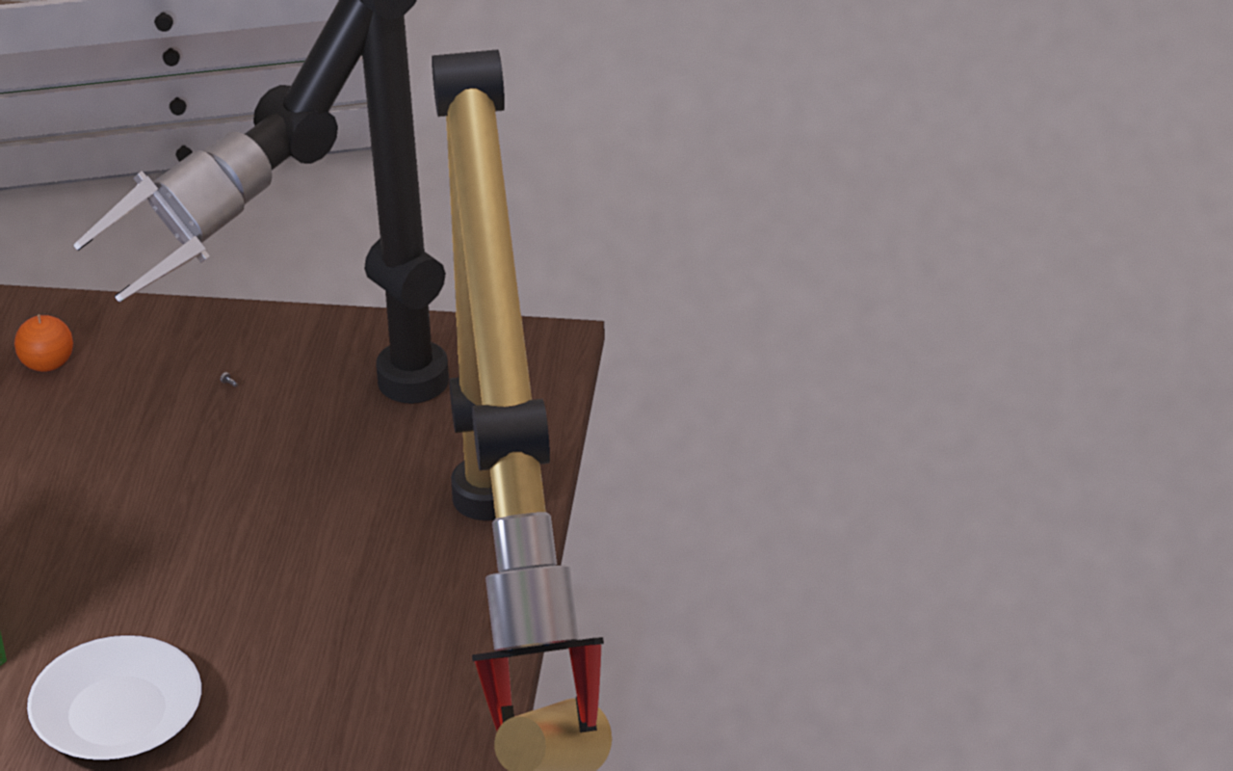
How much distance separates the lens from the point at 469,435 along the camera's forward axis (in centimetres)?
279.1

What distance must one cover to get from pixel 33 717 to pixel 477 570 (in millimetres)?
466

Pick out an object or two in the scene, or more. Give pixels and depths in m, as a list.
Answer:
- plate (114, 697): 2.647 m

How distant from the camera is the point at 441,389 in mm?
2998

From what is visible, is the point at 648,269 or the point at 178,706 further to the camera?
the point at 648,269

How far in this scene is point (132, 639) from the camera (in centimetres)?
268.2

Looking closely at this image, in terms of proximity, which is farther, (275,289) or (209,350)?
(275,289)

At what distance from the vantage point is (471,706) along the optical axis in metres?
2.636

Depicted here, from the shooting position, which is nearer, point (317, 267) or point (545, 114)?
point (317, 267)

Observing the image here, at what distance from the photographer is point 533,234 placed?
4.320 metres

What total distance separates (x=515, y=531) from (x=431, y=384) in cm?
67.6

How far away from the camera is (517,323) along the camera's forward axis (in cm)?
238.6

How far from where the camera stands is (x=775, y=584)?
3.693 meters

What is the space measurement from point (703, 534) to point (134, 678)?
1.253m

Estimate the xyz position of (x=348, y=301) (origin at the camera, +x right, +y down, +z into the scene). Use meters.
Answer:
(-0.407, -0.128, 4.193)

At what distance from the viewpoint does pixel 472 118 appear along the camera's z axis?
2449 millimetres

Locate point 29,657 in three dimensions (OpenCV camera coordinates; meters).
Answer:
(-0.573, 0.265, 2.696)

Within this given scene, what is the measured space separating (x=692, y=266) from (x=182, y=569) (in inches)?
63.07
